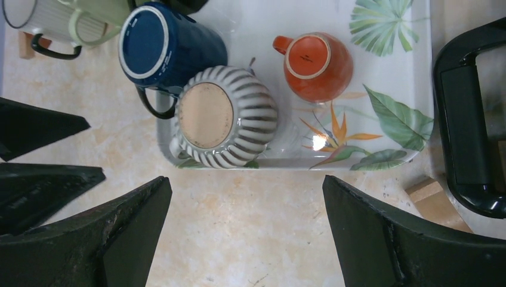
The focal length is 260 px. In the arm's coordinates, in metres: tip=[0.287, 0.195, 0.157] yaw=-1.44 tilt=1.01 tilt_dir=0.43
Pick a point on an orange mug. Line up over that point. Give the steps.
Orange mug: at (318, 62)
Spot straight below the gripper: (305, 172)
Error right in the picture ≈ 0.028 m
Error up in the picture ≈ 0.093 m
Picture right, in the arm's axes = (cos(yaw), sin(yaw)) = (cos(-1.44), sin(-1.44)) = (0.130, -0.991)
Picture up, in the arm's axes = (-sin(yaw), cos(yaw)) = (0.991, 0.130)
Move = error right · picture right + error up · picture up = 0.028 · (0.130, -0.991) + 0.093 · (0.991, 0.130) = (0.096, -0.016) m
Target = tip + move = (0.287, 0.195) + (0.096, -0.016) = (0.383, 0.179) m
Distance to move = √(0.096² + (-0.016)²) = 0.097 m
Lined up to begin with (within 0.02 m)? 0.097 ≥ 0.02, so no
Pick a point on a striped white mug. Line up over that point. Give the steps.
Striped white mug: at (225, 116)
Spot straight below the gripper: (305, 172)
Error right in the picture ≈ -0.047 m
Error up in the picture ≈ 0.050 m
Picture right, in the arm's axes = (cos(yaw), sin(yaw)) = (cos(-1.44), sin(-1.44)) = (0.130, -0.991)
Picture up, in the arm's axes = (-sin(yaw), cos(yaw)) = (0.991, 0.130)
Move = error right · picture right + error up · picture up = -0.047 · (0.130, -0.991) + 0.050 · (0.991, 0.130) = (0.043, 0.053) m
Target = tip + move = (0.287, 0.195) + (0.043, 0.053) = (0.330, 0.248) m
Distance to move = √(0.043² + 0.053²) = 0.068 m
Lined up to begin with (within 0.02 m)? 0.068 ≥ 0.02, so no
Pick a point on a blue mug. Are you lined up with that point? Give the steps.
Blue mug: at (171, 48)
Spot straight below the gripper: (305, 172)
Error right in the picture ≈ -0.100 m
Error up in the picture ≈ 0.116 m
Picture right, in the arm's axes = (cos(yaw), sin(yaw)) = (cos(-1.44), sin(-1.44)) = (0.130, -0.991)
Picture up, in the arm's axes = (-sin(yaw), cos(yaw)) = (0.991, 0.130)
Move = error right · picture right + error up · picture up = -0.100 · (0.130, -0.991) + 0.116 · (0.991, 0.130) = (0.102, 0.114) m
Target = tip + move = (0.287, 0.195) + (0.102, 0.114) = (0.389, 0.309) m
Distance to move = √(0.102² + 0.114²) = 0.153 m
Lined up (within 0.02 m)? 0.153 ≥ 0.02, so no
